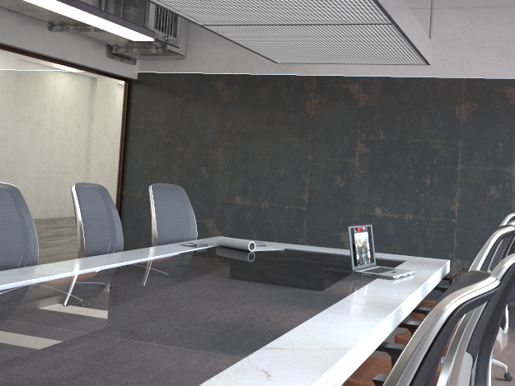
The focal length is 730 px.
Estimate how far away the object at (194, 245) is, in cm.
527.1
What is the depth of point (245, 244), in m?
5.38
